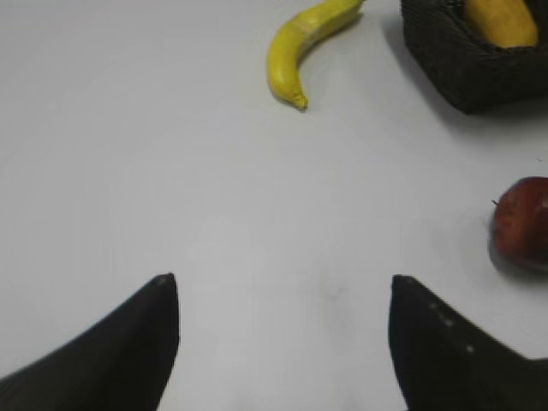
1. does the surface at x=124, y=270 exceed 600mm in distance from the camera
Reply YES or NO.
NO
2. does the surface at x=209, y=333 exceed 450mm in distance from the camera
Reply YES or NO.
NO
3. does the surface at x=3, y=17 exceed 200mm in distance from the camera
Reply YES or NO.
YES
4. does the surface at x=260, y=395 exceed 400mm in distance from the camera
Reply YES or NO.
NO
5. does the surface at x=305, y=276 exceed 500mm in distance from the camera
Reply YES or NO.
NO
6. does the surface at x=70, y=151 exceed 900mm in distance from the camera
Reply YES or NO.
NO
